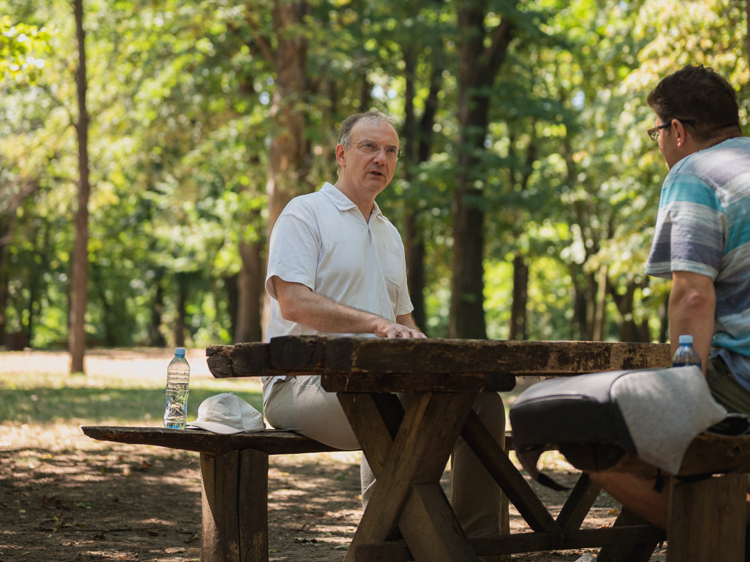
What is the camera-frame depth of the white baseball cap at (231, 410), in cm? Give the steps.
Opposite edges: (187, 424), (262, 416)
Real size across the line of sight ~ 29.7 cm
Apparent size = sqrt((262 - 187)**2 + (424 - 416)**2) = 75 px
Focal length ~ 1110 px
Depth = focal length * real size / apparent size = 1110 * 29.7 / 75 = 439.6 cm
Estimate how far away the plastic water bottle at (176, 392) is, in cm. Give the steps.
Opposite edges: (180, 346), (174, 428)
Real size across the line of sight ~ 35.0 cm
Apparent size = sqrt((180 - 174)**2 + (428 - 346)**2) = 82 px
Depth = focal length * real size / apparent size = 1110 * 35.0 / 82 = 473.8 cm
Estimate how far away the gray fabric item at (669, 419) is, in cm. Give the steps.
Opposite edges: (632, 371), (676, 474)
Real size across the line of sight ~ 30.1 cm
Apparent size = sqrt((676 - 632)**2 + (474 - 371)**2) = 112 px
Depth = focal length * real size / apparent size = 1110 * 30.1 / 112 = 298.3 cm
